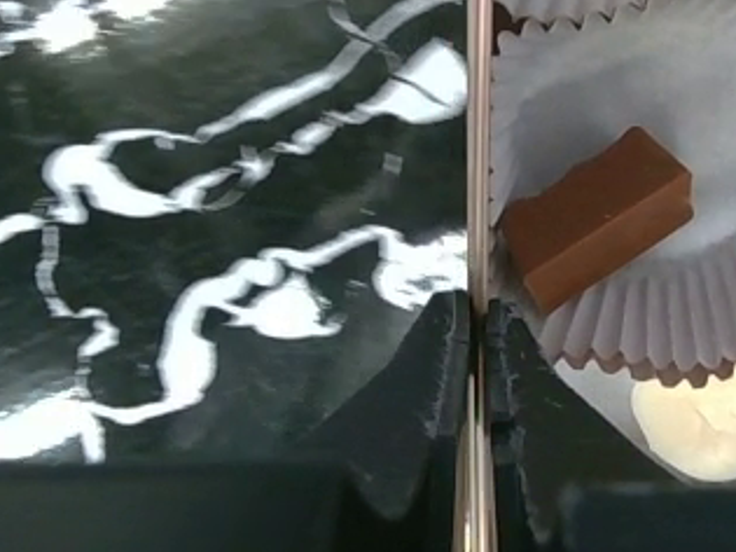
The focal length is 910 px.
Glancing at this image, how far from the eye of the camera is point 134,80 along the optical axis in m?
0.19

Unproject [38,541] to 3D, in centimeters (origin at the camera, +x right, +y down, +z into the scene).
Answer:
(-1.1, 0.9, 3.5)

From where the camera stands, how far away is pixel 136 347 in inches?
8.65

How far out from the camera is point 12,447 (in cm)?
23.8

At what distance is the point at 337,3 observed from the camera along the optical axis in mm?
179

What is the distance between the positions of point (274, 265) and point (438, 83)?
0.06m

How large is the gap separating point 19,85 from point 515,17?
10.9cm

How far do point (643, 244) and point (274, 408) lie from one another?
0.339 ft

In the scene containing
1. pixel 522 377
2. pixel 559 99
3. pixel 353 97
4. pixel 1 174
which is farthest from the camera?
pixel 1 174

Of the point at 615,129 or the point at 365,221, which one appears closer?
the point at 615,129

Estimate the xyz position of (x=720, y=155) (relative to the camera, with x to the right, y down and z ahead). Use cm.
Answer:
(6.1, -2.1, 15.0)

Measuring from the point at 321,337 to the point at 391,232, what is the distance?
0.03m

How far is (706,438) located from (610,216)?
4.5cm

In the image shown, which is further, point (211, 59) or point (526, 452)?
point (211, 59)

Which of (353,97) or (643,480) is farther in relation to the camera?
(353,97)

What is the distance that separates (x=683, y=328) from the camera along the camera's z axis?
0.15 meters

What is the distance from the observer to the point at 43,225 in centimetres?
21.0

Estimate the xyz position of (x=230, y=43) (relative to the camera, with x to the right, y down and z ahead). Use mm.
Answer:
(-27, -47, 186)

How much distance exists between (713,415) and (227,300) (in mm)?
108

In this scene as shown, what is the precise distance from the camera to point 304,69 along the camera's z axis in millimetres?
186

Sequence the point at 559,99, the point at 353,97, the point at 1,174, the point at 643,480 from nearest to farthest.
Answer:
the point at 643,480, the point at 559,99, the point at 353,97, the point at 1,174

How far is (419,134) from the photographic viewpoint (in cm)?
18.7

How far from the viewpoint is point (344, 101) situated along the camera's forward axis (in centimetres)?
18.7
